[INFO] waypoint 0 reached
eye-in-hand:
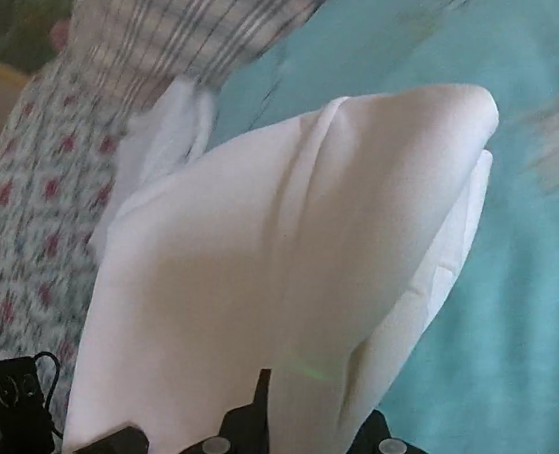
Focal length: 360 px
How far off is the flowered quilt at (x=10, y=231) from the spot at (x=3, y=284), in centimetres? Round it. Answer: 10cm
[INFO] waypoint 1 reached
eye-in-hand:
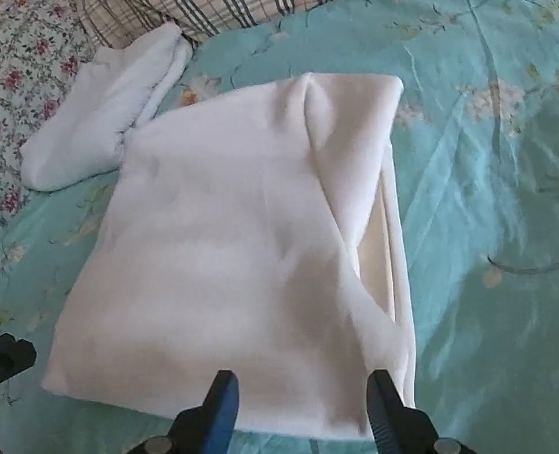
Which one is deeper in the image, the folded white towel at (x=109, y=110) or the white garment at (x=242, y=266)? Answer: the folded white towel
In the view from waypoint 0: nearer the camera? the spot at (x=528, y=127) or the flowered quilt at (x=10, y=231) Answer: the spot at (x=528, y=127)
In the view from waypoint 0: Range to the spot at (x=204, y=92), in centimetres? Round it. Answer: 59cm
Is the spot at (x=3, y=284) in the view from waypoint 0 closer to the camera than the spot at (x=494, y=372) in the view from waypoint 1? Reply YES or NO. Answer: NO
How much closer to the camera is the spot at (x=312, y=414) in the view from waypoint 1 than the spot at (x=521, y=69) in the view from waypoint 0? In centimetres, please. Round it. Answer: 3cm
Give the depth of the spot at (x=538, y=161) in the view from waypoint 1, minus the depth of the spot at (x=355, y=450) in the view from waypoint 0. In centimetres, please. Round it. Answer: 14cm
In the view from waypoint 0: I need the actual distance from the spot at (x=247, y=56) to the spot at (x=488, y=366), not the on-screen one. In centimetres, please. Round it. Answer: 51cm
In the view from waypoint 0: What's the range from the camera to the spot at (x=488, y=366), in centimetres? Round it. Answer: 12cm
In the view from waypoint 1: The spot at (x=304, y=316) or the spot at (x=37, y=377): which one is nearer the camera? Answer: the spot at (x=304, y=316)
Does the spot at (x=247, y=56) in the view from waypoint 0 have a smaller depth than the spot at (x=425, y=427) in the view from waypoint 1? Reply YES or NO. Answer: NO
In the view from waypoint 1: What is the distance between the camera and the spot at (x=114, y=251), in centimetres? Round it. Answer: 24cm
